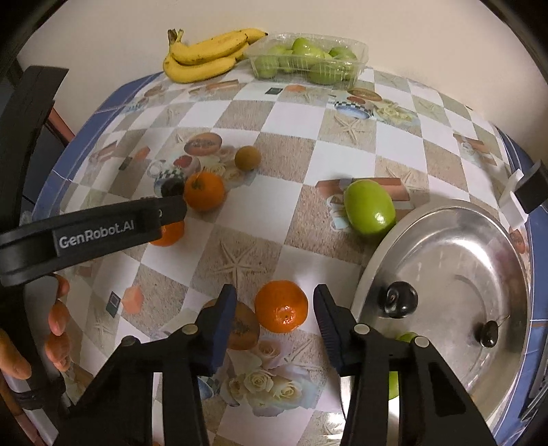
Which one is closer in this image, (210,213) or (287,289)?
(287,289)

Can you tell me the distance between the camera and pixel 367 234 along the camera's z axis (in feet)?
0.490

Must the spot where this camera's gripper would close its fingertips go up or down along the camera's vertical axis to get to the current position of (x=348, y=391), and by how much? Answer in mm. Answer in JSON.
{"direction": "down", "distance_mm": 61}

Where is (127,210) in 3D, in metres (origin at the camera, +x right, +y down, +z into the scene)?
(-0.063, -0.011, 0.075)

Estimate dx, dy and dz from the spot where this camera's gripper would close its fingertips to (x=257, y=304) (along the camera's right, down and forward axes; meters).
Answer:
(-0.012, 0.009, 0.005)

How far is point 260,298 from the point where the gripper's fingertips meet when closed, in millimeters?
12

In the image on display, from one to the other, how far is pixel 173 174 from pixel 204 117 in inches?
4.05

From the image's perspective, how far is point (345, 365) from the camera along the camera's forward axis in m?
0.064

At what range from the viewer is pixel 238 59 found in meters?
0.304

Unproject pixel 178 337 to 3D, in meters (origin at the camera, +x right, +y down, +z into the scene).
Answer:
(-0.038, 0.041, 0.071)

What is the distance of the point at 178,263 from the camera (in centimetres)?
18.0

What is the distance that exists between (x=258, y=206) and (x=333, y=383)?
0.542ft

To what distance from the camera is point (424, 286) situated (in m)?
0.144

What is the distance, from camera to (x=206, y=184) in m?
0.171

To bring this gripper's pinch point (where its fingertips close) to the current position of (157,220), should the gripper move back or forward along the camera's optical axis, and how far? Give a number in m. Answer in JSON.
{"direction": "back", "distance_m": 0.042}

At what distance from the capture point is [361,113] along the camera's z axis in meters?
0.220

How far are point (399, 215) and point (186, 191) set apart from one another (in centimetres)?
19.6

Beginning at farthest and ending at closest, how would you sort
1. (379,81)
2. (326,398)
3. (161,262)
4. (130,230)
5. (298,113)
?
(379,81) → (298,113) → (161,262) → (326,398) → (130,230)

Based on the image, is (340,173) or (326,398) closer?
(326,398)

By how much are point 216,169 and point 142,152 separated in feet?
0.469

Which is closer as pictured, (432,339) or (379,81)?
(432,339)

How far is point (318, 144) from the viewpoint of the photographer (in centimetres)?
20.8

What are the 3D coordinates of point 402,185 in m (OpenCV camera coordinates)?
(0.131, -0.051, 0.180)

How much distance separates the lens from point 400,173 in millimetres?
185

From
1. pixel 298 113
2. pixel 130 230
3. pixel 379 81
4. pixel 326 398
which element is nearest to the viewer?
pixel 130 230

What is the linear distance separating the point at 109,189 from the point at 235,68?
1.061ft

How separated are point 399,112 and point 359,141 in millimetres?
107
